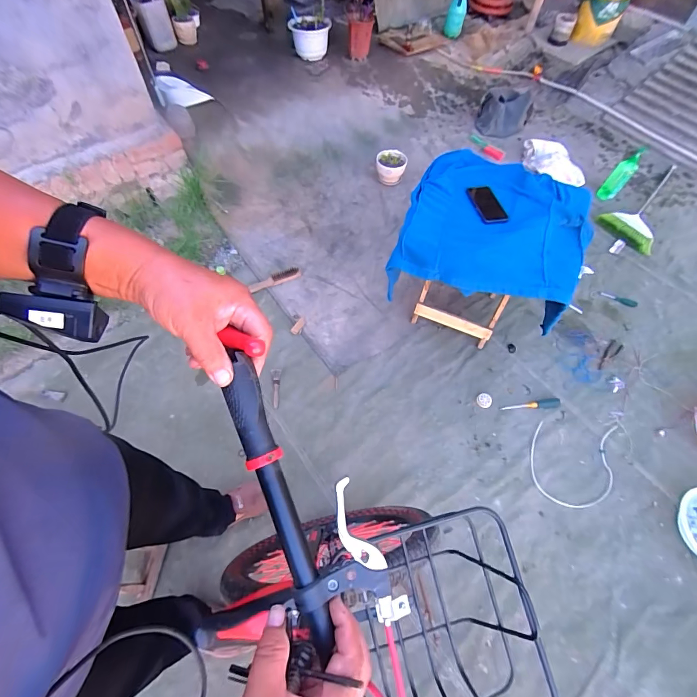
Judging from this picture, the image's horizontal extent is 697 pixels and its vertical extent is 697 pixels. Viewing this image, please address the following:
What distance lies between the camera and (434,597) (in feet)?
3.24

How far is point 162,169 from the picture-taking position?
68.98 inches

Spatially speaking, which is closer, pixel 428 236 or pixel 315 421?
pixel 428 236

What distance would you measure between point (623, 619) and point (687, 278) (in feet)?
4.36

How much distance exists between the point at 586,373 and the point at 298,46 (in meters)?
2.52

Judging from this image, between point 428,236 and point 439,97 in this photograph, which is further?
point 439,97

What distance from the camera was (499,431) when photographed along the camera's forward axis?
48.41 inches

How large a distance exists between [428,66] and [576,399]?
82.52 inches

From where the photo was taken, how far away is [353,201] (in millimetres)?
1858

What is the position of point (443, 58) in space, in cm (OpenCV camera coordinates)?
(56.0, -170.2, 209.3)

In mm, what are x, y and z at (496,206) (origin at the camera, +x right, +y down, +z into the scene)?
(436, -419, 1055)

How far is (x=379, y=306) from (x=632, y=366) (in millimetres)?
967

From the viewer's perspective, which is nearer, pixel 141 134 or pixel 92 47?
pixel 92 47

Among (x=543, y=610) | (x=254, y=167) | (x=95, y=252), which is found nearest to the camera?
(x=95, y=252)

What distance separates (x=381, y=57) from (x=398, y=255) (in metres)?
1.92

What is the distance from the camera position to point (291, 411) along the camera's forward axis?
4.259 ft

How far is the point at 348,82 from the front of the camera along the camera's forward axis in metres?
2.09

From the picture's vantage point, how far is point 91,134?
1.53 metres

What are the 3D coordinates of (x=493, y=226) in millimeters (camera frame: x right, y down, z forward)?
(422, -356, 1037)

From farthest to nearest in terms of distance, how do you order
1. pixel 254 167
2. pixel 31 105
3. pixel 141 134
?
pixel 254 167, pixel 141 134, pixel 31 105

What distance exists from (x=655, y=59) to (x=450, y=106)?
0.97 metres

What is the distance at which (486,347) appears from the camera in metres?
1.39

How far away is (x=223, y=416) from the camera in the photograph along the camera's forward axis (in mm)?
1291
